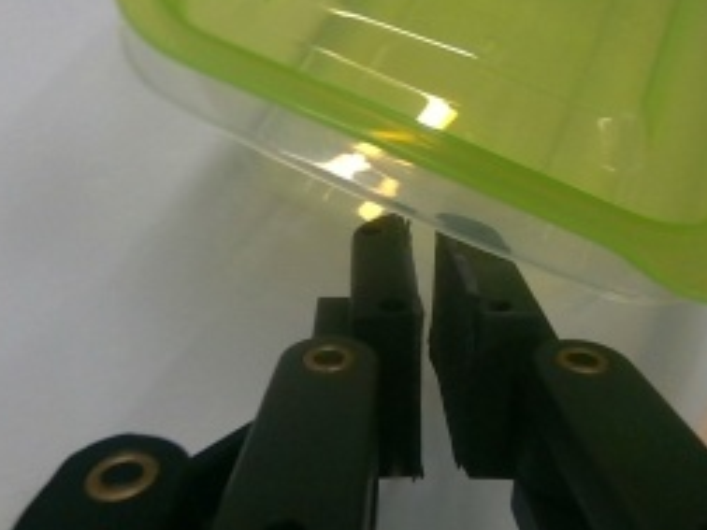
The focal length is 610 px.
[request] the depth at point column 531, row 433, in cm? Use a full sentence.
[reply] From where the picture was taken, point column 531, row 433 is about 7.7 cm away.
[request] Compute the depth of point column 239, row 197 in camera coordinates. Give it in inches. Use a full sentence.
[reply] Seen from the camera, point column 239, row 197 lies at a depth of 5.5 in.
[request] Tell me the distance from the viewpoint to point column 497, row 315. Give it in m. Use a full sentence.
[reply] The estimated depth of point column 497, row 315 from the camera is 0.080 m.
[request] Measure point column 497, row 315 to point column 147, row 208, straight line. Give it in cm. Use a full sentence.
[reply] In the real scene, point column 497, row 315 and point column 147, row 208 are separated by 8.8 cm, point to point.
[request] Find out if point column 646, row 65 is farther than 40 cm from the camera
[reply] No
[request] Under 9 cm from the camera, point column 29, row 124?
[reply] No
